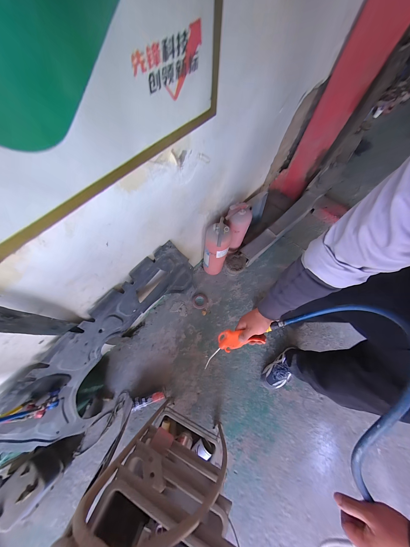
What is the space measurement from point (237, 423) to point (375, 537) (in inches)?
26.53

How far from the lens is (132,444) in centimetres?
45.3

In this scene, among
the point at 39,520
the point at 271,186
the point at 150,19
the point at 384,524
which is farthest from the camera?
the point at 271,186

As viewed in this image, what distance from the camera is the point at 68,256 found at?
16.26 inches

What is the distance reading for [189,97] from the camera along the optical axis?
0.425 metres

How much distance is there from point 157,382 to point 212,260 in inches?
28.02

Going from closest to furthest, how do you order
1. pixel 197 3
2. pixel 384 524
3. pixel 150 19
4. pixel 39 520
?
1. pixel 384 524
2. pixel 197 3
3. pixel 150 19
4. pixel 39 520

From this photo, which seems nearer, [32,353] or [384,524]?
[384,524]

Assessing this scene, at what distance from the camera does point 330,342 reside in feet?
3.381

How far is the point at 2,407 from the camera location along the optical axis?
1.647 ft

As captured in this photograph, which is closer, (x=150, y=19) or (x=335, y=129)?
(x=150, y=19)

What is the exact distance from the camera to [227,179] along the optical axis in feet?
2.641

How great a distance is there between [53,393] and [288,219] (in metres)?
1.441

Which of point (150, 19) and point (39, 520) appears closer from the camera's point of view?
point (150, 19)

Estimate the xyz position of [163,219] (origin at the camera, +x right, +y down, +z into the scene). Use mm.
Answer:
(-143, -187, 610)

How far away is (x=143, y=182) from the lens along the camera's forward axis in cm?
44.7

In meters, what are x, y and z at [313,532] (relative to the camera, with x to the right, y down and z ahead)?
(0.454, 1.085, 0.744)

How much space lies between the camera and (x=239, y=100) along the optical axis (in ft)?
1.877

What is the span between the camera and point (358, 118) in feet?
3.039

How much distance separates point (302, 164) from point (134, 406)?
1.681 metres

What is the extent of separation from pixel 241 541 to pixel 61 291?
1221mm

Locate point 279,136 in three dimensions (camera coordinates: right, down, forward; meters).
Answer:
(0.387, -0.708, 0.919)

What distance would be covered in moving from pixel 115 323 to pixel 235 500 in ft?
3.063
